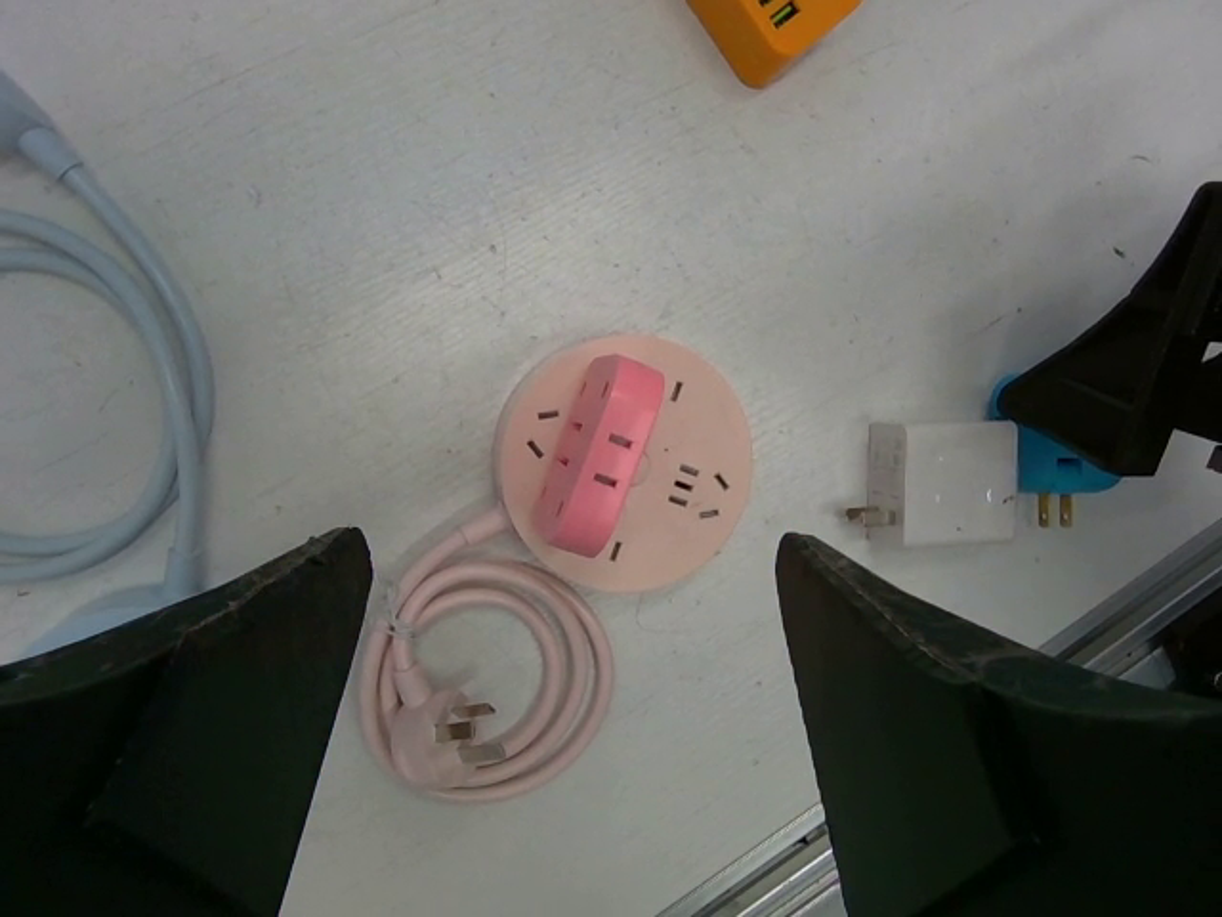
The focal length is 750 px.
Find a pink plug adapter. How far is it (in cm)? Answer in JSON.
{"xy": [613, 415], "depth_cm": 22.6}
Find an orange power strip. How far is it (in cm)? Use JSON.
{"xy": [760, 37], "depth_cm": 28.4}
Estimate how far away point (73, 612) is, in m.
0.278
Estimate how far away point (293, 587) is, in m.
0.116
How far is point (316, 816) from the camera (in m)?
0.304
